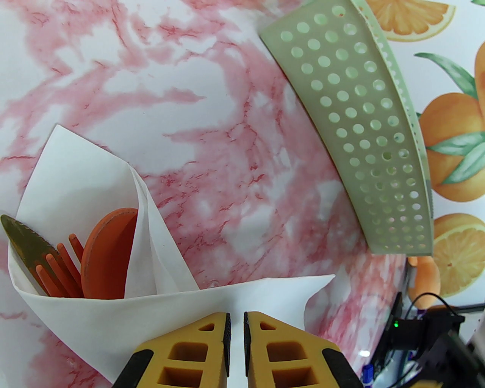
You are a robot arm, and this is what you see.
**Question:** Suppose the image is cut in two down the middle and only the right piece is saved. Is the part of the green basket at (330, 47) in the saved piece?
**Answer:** yes

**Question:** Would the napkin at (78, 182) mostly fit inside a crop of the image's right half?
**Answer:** no

